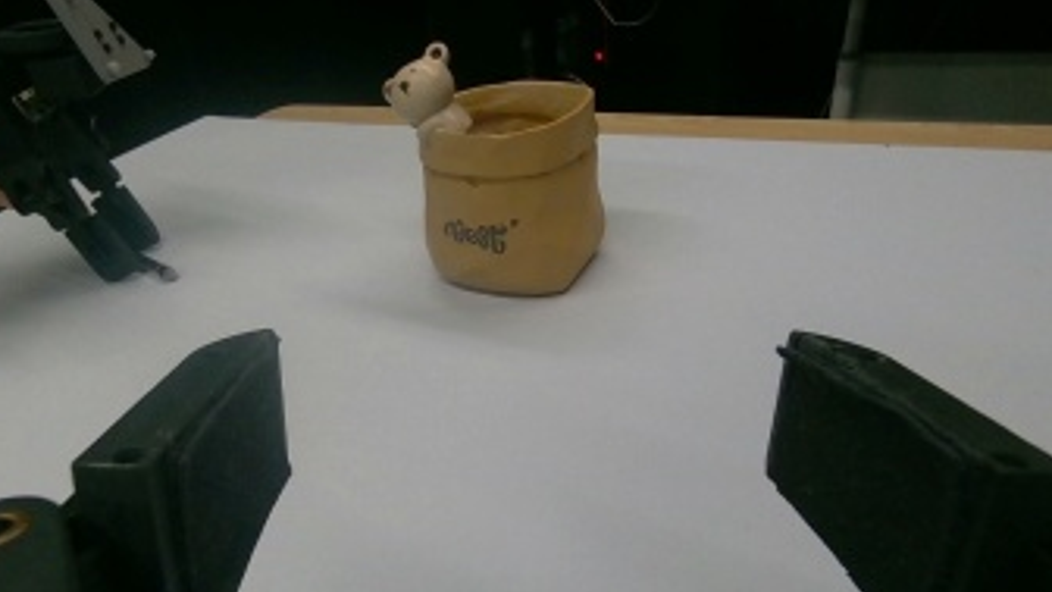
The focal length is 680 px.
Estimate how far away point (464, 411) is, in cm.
25.3
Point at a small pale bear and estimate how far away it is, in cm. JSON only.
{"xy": [421, 86], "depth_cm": 27.4}
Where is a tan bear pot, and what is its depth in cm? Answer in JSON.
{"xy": [511, 205], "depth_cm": 28.1}
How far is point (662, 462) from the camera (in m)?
0.217
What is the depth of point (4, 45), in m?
0.331
